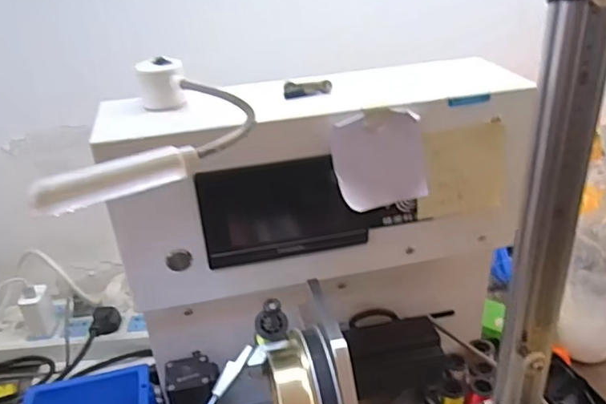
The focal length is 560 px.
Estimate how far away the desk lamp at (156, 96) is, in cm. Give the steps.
Opposite edges: (178, 60), (43, 214)
Physical span ~ 13.3 cm
Span in pixels = sqrt((178 - 43)**2 + (214 - 60)**2) = 205 px
Distance = focal length * physical span / span in pixels = 560 * 13.3 / 205 = 36.3 cm
